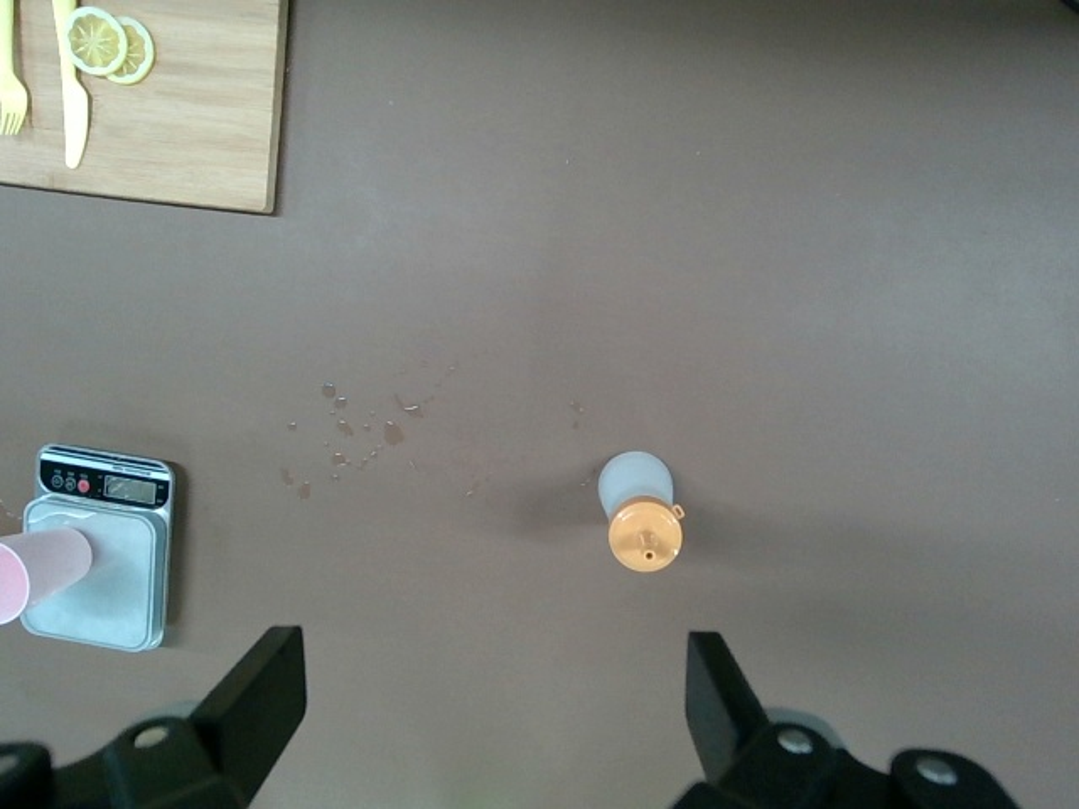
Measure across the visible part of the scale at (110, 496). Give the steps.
Real size ≈ 19.8 cm
Opposite edges: (88, 643), (103, 451)
Size in pixels = √((103 - 88)² + (643 - 451)²) = 193 px
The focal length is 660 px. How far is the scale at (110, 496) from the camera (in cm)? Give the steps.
Depth = focal length × real size / size in pixels = 660 × 19.8 / 193 = 67.7 cm
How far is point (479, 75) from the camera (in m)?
0.601
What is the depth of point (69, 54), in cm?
60.8
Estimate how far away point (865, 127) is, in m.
0.576
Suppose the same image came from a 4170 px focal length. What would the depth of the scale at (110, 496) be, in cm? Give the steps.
Depth = focal length × real size / size in pixels = 4170 × 19.8 / 193 = 427.8 cm
